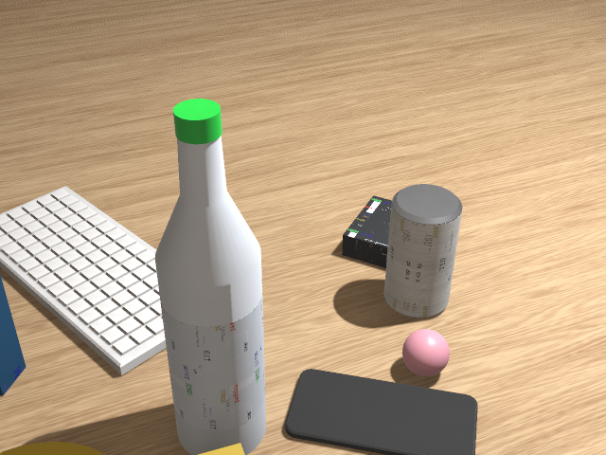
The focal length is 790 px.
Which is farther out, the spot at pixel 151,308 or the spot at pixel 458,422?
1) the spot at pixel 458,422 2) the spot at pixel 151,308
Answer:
2
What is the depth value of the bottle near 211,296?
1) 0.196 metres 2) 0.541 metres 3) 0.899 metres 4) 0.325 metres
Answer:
2
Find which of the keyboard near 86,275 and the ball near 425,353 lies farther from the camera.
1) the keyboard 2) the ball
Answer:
1
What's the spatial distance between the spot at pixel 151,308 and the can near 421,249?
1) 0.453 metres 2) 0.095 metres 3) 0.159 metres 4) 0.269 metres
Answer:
4
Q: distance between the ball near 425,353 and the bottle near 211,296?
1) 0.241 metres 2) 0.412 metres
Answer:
1
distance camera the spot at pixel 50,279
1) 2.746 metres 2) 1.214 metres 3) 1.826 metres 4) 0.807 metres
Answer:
4
